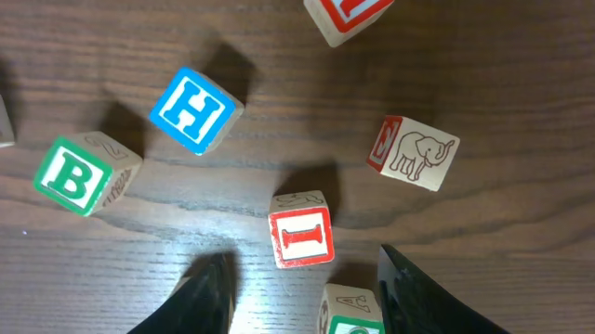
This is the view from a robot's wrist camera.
1. If you slide a card upward over the picture from the bottom, which of the green cube at (x=351, y=311) or the elephant cube at (x=415, y=152) disappears sooner?
The green cube.
2. Is the elephant cube at (x=415, y=152) lost if only the left half of the frame is kept?
Yes.
3. Starting from the centre of the picture, which direction leads away from the elephant cube at (x=415, y=152), left or right?
Left.
